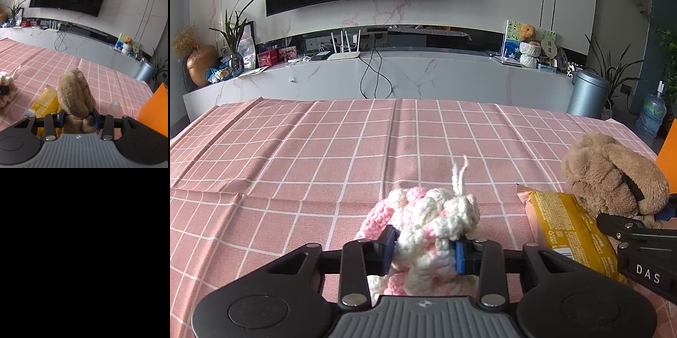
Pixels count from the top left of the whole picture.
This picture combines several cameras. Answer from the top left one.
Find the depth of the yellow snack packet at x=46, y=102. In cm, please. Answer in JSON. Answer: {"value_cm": 16.3}
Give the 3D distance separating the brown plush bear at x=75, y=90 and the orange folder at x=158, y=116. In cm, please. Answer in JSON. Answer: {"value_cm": 16.5}
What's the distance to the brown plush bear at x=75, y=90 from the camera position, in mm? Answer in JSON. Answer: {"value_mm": 105}
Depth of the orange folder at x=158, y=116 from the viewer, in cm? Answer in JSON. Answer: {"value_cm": 13.6}
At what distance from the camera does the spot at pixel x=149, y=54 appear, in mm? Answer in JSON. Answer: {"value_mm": 1422}
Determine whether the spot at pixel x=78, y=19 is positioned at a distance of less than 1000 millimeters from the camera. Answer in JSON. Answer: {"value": false}
